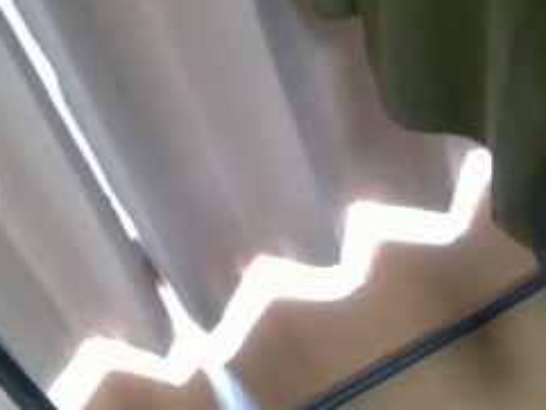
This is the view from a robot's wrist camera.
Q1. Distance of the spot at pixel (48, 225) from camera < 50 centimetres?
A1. No

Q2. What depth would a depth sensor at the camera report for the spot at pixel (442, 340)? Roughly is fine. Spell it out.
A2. Ninety centimetres

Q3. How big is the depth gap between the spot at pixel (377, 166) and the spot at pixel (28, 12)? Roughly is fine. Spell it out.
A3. Thirty-two centimetres

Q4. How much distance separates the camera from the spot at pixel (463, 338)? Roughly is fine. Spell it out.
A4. Ninety centimetres

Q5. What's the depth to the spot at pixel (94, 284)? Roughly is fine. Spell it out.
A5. Seventy-six centimetres

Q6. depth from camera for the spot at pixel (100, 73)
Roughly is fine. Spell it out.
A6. Sixty-two centimetres

